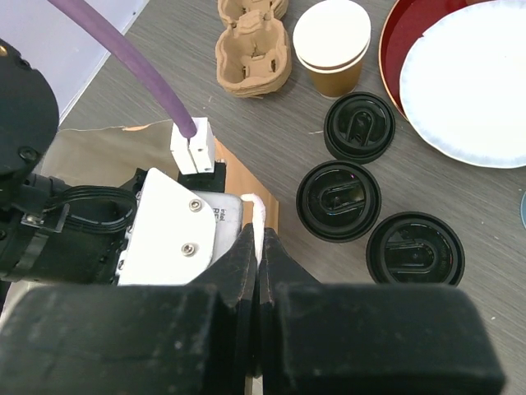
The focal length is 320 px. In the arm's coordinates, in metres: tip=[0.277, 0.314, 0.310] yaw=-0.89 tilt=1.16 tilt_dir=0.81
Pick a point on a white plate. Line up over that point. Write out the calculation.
White plate: pixel (477, 91)
Going straight down, the gripper lands at: (324, 268)
Offset right in the image ≈ 0.200 m
Offset up in the image ≈ 0.212 m
Image right, in the arm's axes = (cos(yaw), sin(yaw)) = (cos(-0.89), sin(-0.89)) = (0.629, -0.777)
Image up, in the arm's axes = (-sin(yaw), cos(yaw)) = (0.777, 0.629)
Move = offset right × image right + offset up × image up = 0.200 × (0.629, -0.777) + 0.212 × (0.777, 0.629) = (0.291, -0.022) m
Target = tip + move = (0.277, 0.314) + (0.291, -0.022) = (0.568, 0.292) m
Distance to move = √(0.291² + (-0.022)²) = 0.292 m
Lined up before the move (within 0.02 m)? 0.292 ≥ 0.02, so no
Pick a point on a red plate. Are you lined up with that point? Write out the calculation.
Red plate: pixel (388, 58)
Going straight down, the gripper lands at: (324, 268)
Offset right in the image ≈ 0.102 m
Offset up in the image ≈ 0.287 m
Image right, in the arm's axes = (cos(yaw), sin(yaw)) = (cos(-0.89), sin(-0.89)) = (0.629, -0.777)
Image up, in the arm's axes = (-sin(yaw), cos(yaw)) = (0.777, 0.629)
Move = offset right × image right + offset up × image up = 0.102 × (0.629, -0.777) + 0.287 × (0.777, 0.629) = (0.287, 0.101) m
Target = tip + move = (0.277, 0.314) + (0.287, 0.101) = (0.564, 0.415) m
Distance to move = √(0.287² + 0.101²) = 0.304 m
Lined up (within 0.02 m)? 0.304 ≥ 0.02, so no
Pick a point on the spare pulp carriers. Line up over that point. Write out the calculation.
Spare pulp carriers: pixel (251, 53)
Going straight down, the gripper lands at: (324, 268)
Offset right in the image ≈ -0.092 m
Offset up in the image ≈ 0.315 m
Image right, in the arm's axes = (cos(yaw), sin(yaw)) = (cos(-0.89), sin(-0.89)) = (0.629, -0.777)
Image up, in the arm's axes = (-sin(yaw), cos(yaw)) = (0.777, 0.629)
Move = offset right × image right + offset up × image up = -0.092 × (0.629, -0.777) + 0.315 × (0.777, 0.629) = (0.187, 0.270) m
Target = tip + move = (0.277, 0.314) + (0.187, 0.270) = (0.464, 0.584) m
Distance to move = √(0.187² + 0.270²) = 0.328 m
Lined up before the move (within 0.02 m)? 0.328 ≥ 0.02, so no
